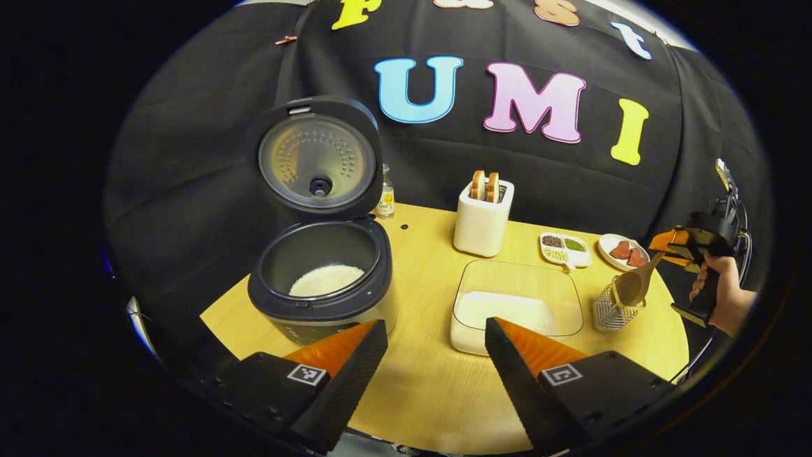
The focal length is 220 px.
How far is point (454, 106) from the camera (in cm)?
69.3
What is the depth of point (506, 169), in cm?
74.9
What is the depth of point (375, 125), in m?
0.286
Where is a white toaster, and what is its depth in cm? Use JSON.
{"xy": [483, 219], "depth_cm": 51.2}
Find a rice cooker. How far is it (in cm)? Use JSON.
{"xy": [317, 286], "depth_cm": 34.6}
